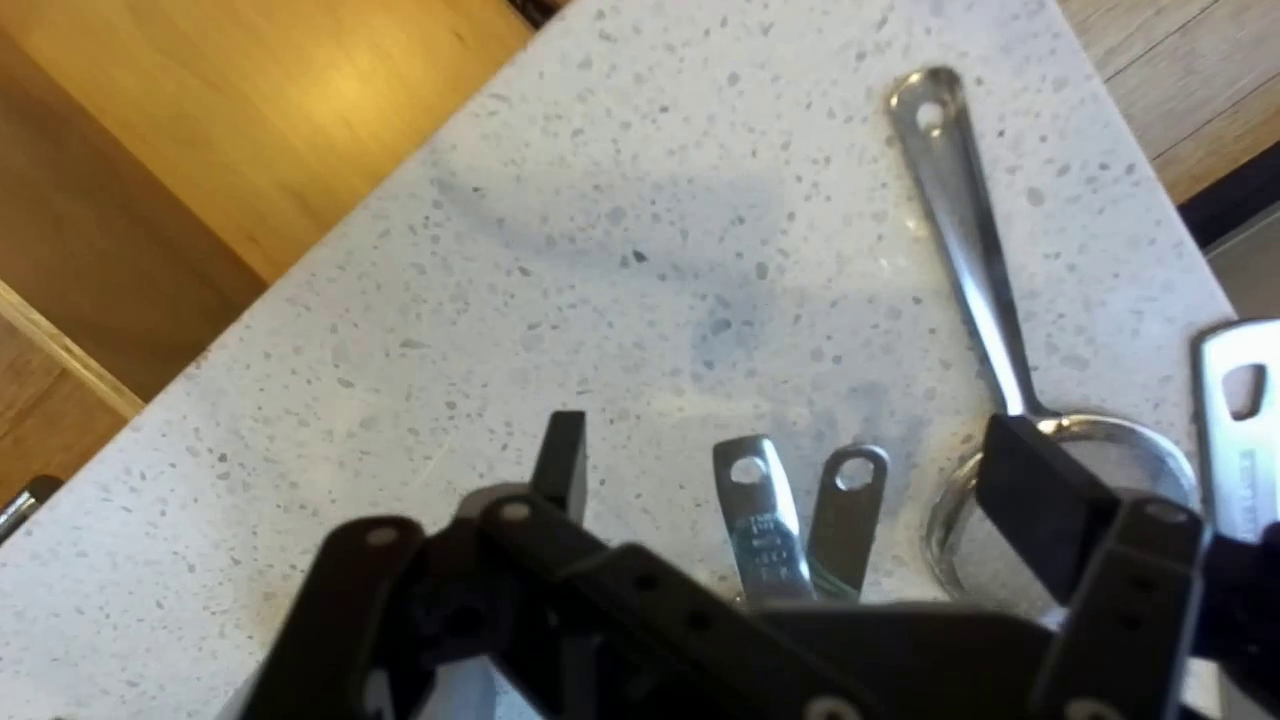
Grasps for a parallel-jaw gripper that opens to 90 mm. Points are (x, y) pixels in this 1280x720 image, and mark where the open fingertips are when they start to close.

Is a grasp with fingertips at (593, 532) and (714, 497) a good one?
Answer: No

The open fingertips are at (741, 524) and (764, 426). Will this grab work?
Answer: No

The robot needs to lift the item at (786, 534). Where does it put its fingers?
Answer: [[681, 486], [823, 452]]

